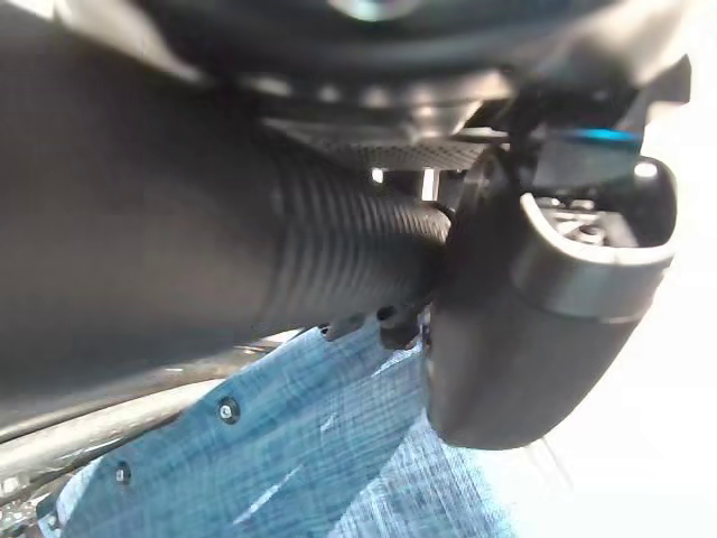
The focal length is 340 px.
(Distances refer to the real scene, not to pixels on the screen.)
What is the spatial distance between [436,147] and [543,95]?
0.029 meters

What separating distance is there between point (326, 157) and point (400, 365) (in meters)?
0.102

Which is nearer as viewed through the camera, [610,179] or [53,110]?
[53,110]

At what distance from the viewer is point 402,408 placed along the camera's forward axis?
0.481 feet

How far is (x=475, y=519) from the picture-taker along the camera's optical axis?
0.433ft

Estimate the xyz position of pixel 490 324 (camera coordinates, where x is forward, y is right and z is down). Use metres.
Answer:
(0.064, 0.022, 0.008)

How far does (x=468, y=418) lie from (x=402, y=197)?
0.052m

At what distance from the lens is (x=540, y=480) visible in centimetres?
13.7

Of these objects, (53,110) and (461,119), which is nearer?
(53,110)

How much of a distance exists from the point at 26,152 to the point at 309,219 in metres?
0.030

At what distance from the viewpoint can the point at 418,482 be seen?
0.467ft

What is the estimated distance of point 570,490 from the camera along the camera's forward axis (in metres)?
0.142

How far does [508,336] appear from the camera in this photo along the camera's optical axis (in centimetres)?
6.2

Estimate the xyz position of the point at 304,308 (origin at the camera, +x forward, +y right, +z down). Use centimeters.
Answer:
(5.6, -1.2, 0.4)

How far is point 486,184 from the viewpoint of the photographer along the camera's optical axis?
0.204 ft

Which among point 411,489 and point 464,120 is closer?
point 464,120

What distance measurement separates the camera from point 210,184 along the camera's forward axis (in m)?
0.041

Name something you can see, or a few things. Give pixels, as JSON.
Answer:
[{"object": "ribbed grip", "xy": [336, 251]}]
